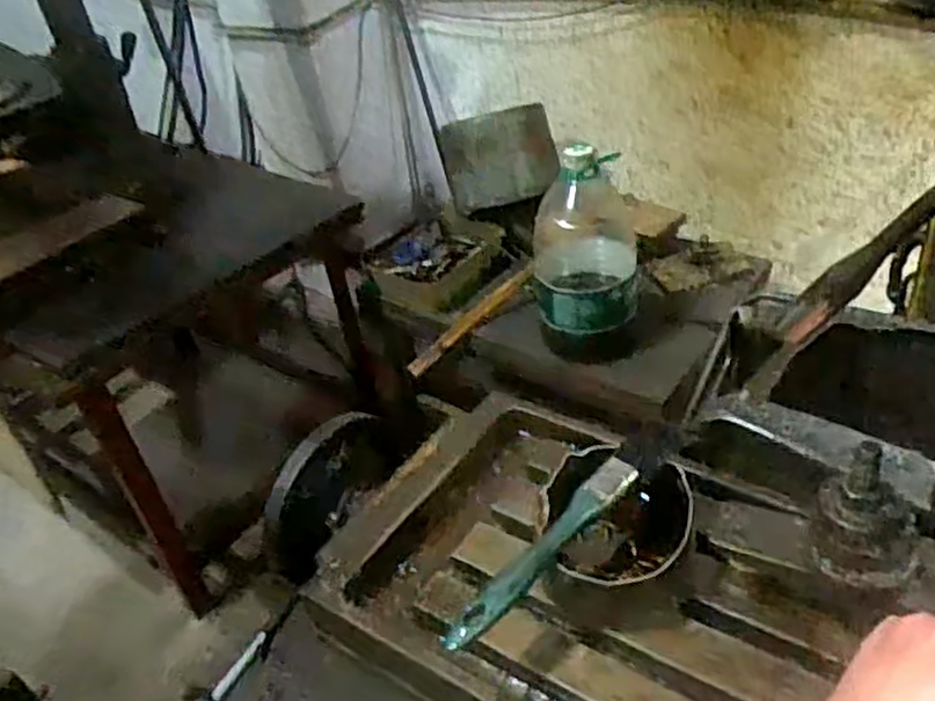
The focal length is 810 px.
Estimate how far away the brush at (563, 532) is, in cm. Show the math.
Edges: (441, 643), (678, 426)
Physical span parallel to the image plane: about 20.3 cm
Span in pixels = sqrt((678 - 441)^2 + (643 - 426)^2) = 321 px
Depth = focal length * physical span / span in pixels = 810 * 20.3 / 321 = 51.2 cm
